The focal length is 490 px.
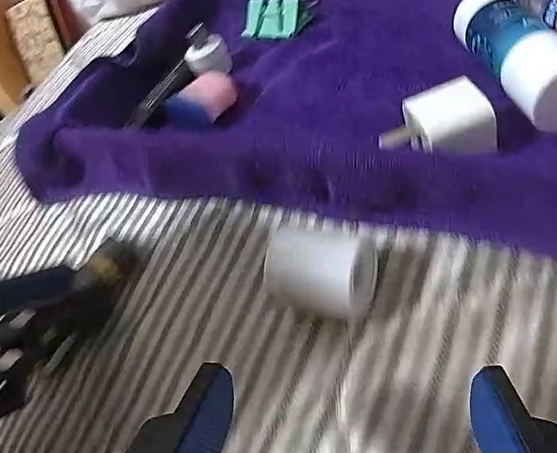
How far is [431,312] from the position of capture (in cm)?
15.6

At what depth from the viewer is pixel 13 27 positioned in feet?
2.443

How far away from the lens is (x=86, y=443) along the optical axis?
17.5cm

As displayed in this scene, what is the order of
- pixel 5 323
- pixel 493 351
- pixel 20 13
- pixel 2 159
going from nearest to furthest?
pixel 493 351 < pixel 5 323 < pixel 2 159 < pixel 20 13

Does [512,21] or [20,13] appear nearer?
[512,21]

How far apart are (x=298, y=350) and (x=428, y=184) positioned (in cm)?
7.3

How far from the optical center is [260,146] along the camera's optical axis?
0.594ft

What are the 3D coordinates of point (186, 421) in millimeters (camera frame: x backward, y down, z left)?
(-92, 39, 20)

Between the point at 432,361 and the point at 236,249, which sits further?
the point at 236,249

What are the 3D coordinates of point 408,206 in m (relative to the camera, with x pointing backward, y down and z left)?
(-0.166, -0.007, -0.045)

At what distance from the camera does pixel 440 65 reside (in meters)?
0.222

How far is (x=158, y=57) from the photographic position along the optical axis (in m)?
0.303

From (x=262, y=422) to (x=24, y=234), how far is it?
0.696 feet

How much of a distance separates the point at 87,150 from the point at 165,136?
2.61 inches

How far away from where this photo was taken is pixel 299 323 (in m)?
0.174

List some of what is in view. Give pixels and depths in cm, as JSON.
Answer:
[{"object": "white charger plug", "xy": [449, 119], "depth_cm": 16.5}, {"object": "white tape roll", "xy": [319, 273], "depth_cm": 15.5}, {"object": "blue-and-white bottle", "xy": [524, 51], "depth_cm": 16.5}]

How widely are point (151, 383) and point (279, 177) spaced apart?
0.095 m

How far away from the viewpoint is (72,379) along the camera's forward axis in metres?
0.198
